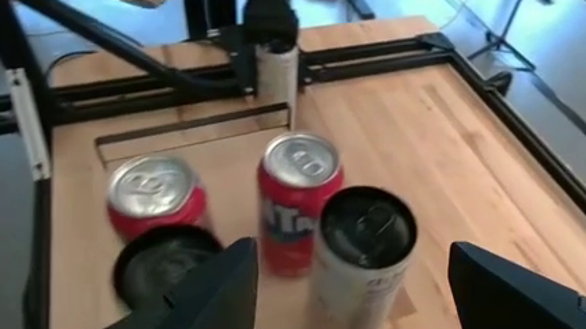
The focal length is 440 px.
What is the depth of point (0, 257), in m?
1.46
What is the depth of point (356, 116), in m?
0.77
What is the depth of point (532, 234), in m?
0.63
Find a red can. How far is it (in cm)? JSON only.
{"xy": [157, 193], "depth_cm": 28.5}
